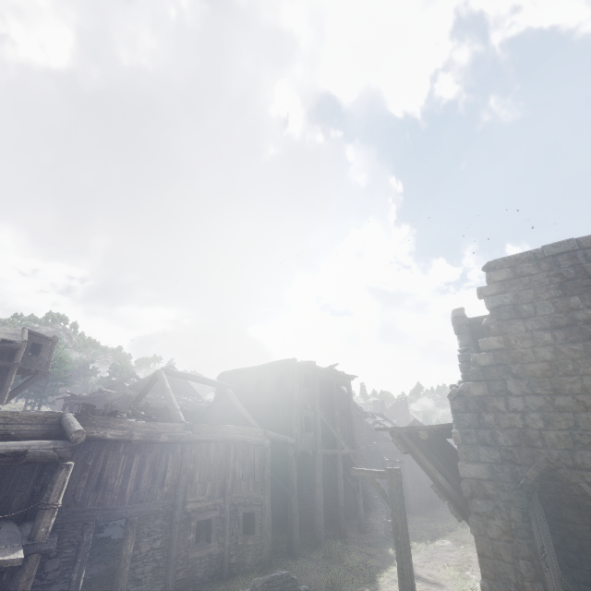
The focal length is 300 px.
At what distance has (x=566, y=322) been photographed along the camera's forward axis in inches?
309

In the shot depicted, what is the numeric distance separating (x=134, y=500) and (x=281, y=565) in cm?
806

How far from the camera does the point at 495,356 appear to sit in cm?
855

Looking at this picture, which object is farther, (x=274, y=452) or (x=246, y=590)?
(x=274, y=452)

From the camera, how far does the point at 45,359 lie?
24.9 meters

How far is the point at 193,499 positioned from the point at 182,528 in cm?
103

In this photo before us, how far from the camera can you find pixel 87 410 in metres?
15.0

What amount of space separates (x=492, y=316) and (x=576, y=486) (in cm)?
435

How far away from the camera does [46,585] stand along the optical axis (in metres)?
9.04

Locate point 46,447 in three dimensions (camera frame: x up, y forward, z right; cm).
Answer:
(-431, 838, -706)

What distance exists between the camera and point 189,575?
38.6 ft

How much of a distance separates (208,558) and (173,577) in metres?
1.55

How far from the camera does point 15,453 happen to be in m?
7.93

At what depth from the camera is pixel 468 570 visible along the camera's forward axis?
14.9 metres

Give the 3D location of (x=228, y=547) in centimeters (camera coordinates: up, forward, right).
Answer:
(-1111, 1305, -296)

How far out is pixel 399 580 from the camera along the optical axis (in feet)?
23.1

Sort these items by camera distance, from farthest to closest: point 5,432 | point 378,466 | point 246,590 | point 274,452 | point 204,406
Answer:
point 204,406 > point 378,466 > point 274,452 > point 246,590 > point 5,432

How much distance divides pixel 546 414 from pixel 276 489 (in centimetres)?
1839

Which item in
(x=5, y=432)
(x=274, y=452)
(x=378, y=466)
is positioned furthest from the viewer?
(x=378, y=466)

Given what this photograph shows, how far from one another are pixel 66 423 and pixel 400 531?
10443 mm

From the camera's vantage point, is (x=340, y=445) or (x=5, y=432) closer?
(x=5, y=432)

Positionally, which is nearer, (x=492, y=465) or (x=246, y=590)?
(x=492, y=465)

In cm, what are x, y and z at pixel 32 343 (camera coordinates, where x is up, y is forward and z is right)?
(-446, 2717, -2416)
